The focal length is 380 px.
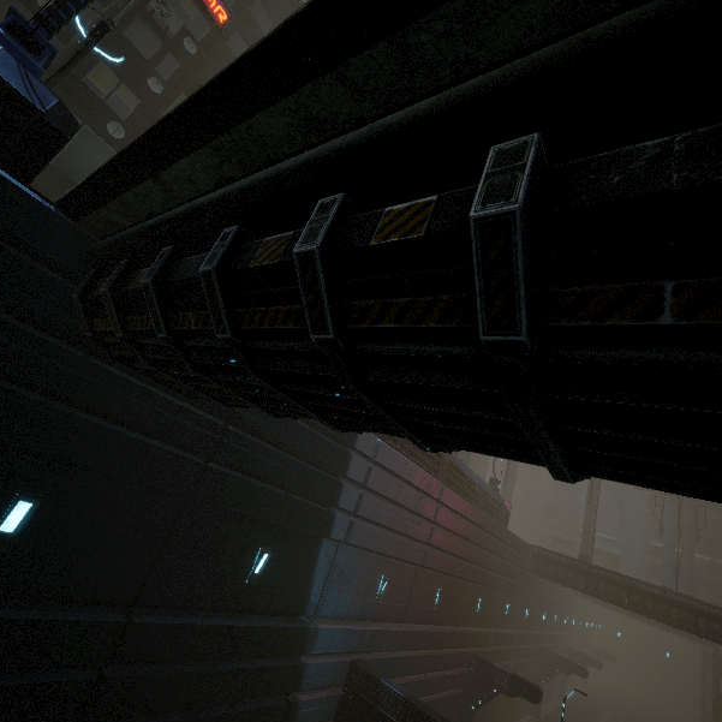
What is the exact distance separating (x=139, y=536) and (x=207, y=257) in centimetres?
694

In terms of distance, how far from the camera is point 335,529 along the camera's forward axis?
40.3 feet

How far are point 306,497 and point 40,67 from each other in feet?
37.3

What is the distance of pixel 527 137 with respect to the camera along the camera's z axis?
1986 mm

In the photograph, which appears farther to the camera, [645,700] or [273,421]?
[645,700]

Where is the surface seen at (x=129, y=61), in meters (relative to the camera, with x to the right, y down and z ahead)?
(-9.66, -12.45, 15.71)

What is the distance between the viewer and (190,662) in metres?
8.85

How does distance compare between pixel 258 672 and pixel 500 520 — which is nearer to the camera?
pixel 258 672

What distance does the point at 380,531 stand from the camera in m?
14.2

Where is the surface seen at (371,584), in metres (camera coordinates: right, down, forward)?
(0.39, 8.25, 14.32)

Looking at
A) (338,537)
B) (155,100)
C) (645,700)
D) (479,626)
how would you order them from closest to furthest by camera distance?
(338,537), (155,100), (479,626), (645,700)

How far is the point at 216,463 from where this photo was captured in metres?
9.14

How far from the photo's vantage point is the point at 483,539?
22.4 meters

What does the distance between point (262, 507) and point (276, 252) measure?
8.48m

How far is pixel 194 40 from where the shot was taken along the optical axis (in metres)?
17.8

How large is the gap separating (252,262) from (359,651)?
15.1 meters

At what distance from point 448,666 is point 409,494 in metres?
10.7

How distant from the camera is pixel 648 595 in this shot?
86.7ft

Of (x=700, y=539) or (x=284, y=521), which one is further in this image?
(x=700, y=539)

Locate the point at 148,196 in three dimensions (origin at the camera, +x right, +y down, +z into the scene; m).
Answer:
(-3.04, -2.35, 5.42)

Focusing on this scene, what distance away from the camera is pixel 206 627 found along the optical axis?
890 cm

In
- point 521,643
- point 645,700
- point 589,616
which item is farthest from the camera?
point 645,700

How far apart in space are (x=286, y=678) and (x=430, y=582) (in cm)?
890
